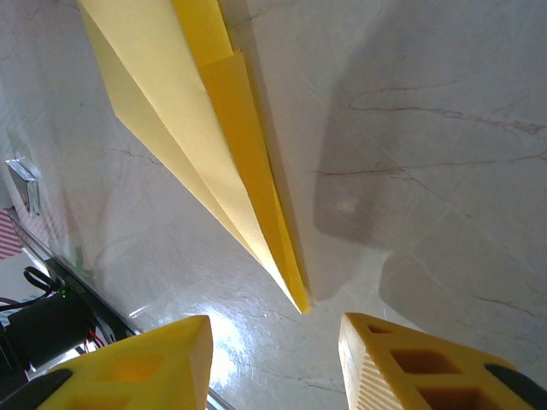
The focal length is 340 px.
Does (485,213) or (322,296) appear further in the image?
(322,296)

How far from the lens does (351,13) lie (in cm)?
7.7

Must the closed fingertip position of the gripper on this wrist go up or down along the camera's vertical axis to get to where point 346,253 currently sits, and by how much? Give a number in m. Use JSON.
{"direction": "up", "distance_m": 0.021}

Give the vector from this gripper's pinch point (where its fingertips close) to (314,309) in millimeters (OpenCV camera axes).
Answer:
(15, 2, 28)

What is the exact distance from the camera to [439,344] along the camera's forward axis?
0.233 ft

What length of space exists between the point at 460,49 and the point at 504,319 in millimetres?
61

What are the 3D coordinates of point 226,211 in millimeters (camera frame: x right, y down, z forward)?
(-14, 2, 114)

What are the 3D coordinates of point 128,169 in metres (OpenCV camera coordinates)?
(-0.078, -0.020, 0.186)

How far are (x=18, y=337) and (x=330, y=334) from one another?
333 mm

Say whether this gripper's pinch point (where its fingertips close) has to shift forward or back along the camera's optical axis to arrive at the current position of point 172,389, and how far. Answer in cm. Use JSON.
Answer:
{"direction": "back", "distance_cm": 3.2}

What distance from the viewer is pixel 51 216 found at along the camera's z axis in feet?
1.153

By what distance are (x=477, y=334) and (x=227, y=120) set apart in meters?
0.088

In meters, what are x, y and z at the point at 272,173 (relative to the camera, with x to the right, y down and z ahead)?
(0.001, -0.011, 0.112)

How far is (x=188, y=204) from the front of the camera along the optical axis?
156 mm

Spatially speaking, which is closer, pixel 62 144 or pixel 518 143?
pixel 518 143

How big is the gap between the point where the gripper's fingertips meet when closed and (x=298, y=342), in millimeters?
47

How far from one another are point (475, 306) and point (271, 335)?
0.287 feet

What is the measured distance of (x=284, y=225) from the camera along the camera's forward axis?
0.114 metres

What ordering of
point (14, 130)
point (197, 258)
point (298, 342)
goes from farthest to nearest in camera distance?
point (14, 130), point (197, 258), point (298, 342)

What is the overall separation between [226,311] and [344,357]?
8.7 centimetres

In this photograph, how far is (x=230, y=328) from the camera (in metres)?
0.169

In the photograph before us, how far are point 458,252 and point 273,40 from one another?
0.074 meters

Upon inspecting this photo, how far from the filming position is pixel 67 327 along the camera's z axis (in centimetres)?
33.8

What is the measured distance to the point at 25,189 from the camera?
0.350 metres

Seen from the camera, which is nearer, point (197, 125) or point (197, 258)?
point (197, 125)

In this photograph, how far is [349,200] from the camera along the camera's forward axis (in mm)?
95

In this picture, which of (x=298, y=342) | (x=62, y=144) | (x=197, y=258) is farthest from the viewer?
(x=62, y=144)
